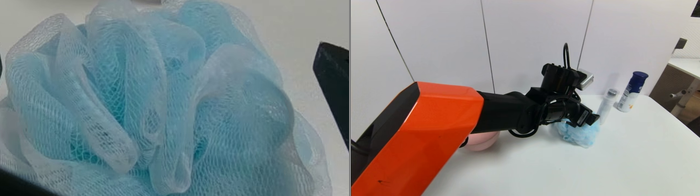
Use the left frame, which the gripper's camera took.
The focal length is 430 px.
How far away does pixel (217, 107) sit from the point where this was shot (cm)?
Roughly 14.4 cm
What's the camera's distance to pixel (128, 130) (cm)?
Roughly 13.3 cm
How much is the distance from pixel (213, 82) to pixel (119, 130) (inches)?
Roughly 1.4 in
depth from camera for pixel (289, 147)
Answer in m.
Roughly 0.147 m
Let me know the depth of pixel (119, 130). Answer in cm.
Roughly 13.1 cm
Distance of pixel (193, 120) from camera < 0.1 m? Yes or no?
No
